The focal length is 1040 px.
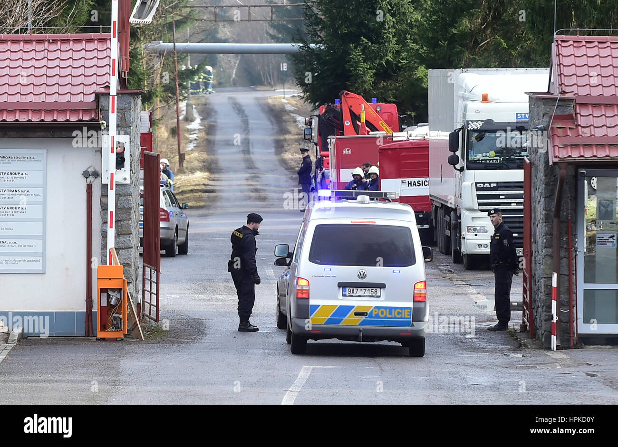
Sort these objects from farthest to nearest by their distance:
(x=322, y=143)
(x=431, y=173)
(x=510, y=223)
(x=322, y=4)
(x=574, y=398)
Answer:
1. (x=322, y=4)
2. (x=322, y=143)
3. (x=431, y=173)
4. (x=510, y=223)
5. (x=574, y=398)

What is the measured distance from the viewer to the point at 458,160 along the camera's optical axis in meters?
23.0

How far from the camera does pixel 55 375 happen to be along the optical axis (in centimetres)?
1115

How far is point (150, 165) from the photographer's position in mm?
15734

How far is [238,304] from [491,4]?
803 inches

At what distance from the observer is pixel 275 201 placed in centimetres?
4538

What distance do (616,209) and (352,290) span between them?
3970 millimetres

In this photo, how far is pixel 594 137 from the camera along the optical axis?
13.2 m

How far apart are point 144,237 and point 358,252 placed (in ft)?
14.2

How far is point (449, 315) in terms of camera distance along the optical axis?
56.6 feet

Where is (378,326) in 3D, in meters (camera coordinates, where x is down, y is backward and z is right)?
(1.24, -12.64, 0.84)

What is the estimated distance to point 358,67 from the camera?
161 feet

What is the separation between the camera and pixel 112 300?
13.7 meters

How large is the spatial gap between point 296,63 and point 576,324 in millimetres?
39678

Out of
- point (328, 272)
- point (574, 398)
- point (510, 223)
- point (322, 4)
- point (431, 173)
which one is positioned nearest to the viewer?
point (574, 398)

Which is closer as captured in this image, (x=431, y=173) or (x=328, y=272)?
(x=328, y=272)

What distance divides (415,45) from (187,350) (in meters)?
38.6

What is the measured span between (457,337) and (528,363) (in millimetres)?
2495

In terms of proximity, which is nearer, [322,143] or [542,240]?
[542,240]

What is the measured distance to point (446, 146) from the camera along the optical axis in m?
25.2

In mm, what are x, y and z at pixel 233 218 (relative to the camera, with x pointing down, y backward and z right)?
(-185, -36938, -2665)

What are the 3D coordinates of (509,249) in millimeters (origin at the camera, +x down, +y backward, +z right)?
(388, -15766, 3025)

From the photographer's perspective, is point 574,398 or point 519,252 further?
point 519,252
